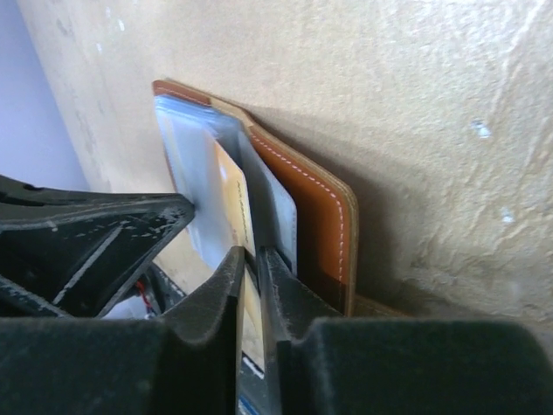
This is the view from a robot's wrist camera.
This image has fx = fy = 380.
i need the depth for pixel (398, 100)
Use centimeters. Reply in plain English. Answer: The depth of pixel (398, 100) is 9.4cm.
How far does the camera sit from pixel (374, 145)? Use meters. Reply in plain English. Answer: From the viewpoint of this photo, pixel (374, 145) is 0.105m away.
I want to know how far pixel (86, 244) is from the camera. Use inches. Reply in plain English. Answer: From the lens, pixel (86, 244) is about 7.0in away.
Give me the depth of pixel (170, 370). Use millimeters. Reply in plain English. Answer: Pixel (170, 370) sits 38mm from the camera.
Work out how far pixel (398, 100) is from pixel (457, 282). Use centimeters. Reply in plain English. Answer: The distance of pixel (398, 100) from pixel (457, 282) is about 4.9cm.
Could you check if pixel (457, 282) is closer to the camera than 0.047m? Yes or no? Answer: No
